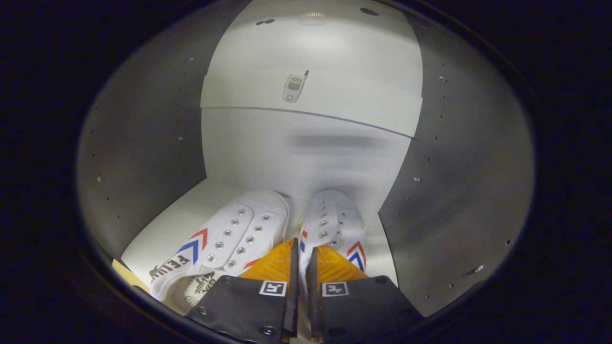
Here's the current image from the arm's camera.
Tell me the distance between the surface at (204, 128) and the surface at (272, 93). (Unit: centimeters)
15.0 cm
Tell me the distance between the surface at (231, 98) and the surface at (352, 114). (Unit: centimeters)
19.2 cm
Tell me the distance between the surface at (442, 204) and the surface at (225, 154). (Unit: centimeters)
31.8 cm
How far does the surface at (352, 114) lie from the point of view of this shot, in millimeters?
196 mm
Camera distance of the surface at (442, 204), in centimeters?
10.0 cm
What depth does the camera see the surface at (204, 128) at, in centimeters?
22.9 cm
